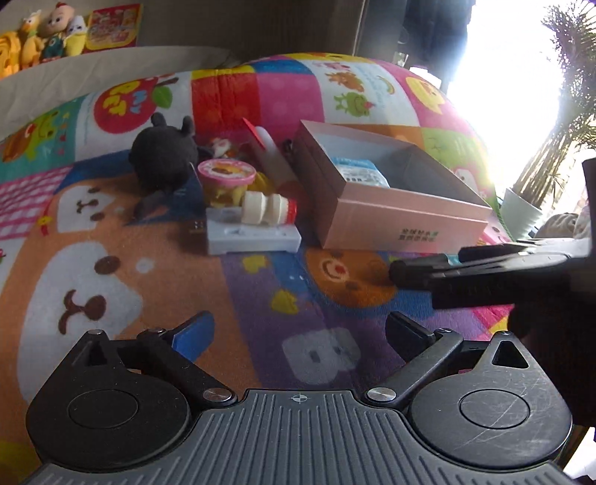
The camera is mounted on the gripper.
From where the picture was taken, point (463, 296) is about 5.6in away.
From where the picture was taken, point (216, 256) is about 8.5in away.
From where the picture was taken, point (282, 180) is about 11.2in away.
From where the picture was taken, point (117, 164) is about 12.4in away.
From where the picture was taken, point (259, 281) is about 8.0in away.
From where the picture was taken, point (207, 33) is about 33.8in away.
